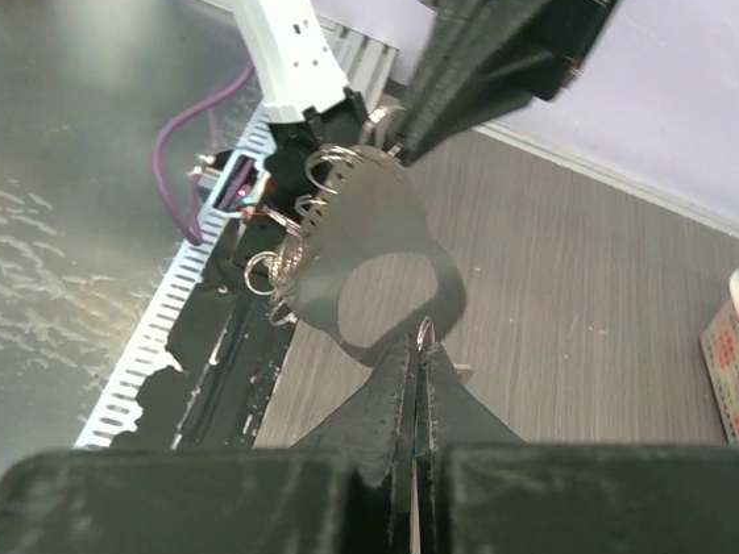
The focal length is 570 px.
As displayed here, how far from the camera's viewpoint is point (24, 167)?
1.872ft

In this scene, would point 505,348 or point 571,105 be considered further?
point 571,105

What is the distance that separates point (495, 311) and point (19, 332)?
0.442m

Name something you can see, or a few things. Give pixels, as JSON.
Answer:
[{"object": "keyring", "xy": [333, 157]}]

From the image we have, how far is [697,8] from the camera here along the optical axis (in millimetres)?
638

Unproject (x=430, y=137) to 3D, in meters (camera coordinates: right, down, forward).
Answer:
(0.023, -0.051, 0.208)

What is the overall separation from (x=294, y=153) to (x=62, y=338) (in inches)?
9.75

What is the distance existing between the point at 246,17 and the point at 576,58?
1.040 feet

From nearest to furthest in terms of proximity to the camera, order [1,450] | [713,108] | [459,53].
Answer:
[459,53]
[1,450]
[713,108]

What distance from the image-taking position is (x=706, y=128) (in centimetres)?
75.8

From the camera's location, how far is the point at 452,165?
71.5cm

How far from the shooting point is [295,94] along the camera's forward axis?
47.6 cm

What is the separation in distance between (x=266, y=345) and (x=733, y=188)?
741 millimetres

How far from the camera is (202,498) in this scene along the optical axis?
0.112ft

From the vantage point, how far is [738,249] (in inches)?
30.53

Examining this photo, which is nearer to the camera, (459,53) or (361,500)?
(361,500)

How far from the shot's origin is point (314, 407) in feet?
1.704

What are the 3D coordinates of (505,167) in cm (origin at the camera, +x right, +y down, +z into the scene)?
(17.9, -14.4, 73.7)
